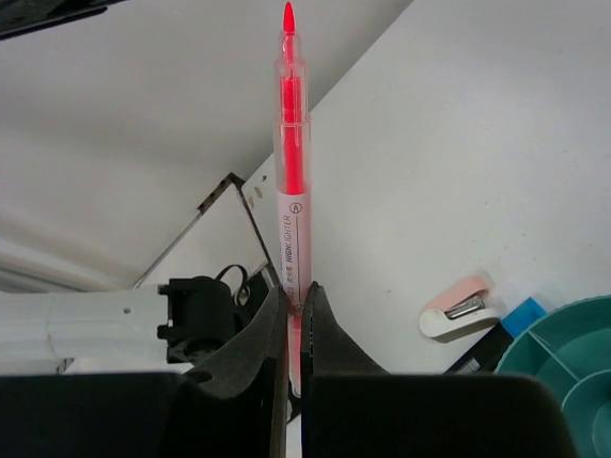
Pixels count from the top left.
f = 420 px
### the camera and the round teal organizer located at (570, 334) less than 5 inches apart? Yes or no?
No

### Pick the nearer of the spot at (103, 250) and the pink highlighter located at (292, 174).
The pink highlighter located at (292, 174), I think.

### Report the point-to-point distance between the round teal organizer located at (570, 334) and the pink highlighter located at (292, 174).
9.1 inches or so.

